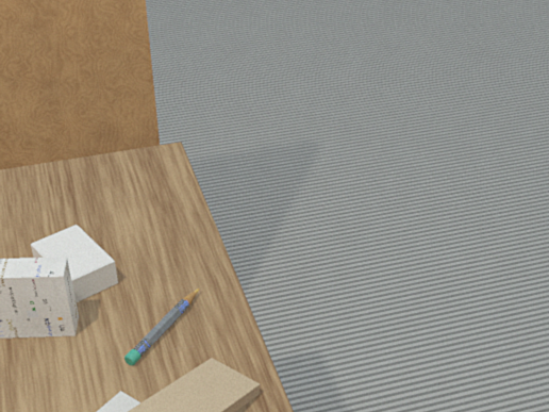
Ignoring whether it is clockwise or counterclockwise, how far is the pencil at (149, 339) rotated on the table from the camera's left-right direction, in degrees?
60

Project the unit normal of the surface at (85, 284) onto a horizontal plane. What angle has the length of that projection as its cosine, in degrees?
0

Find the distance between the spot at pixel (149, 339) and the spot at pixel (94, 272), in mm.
92

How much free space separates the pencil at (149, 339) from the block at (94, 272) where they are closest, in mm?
68

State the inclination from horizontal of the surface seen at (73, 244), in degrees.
0

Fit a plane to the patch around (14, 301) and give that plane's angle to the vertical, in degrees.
0

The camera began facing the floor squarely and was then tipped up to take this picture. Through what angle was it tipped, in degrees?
54

